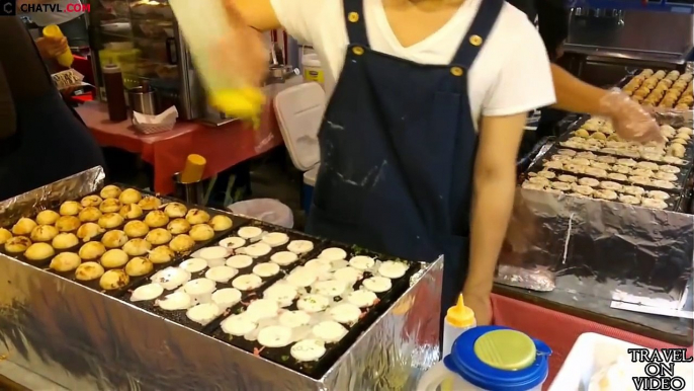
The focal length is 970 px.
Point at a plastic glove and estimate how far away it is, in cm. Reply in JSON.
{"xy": [630, 118], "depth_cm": 223.5}
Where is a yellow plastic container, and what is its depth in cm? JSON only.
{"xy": [59, 34], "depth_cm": 349.4}
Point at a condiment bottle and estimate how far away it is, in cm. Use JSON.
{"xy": [456, 324], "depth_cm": 167.2}
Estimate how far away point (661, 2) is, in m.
3.123
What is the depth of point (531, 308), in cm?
222.1
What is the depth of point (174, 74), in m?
3.325
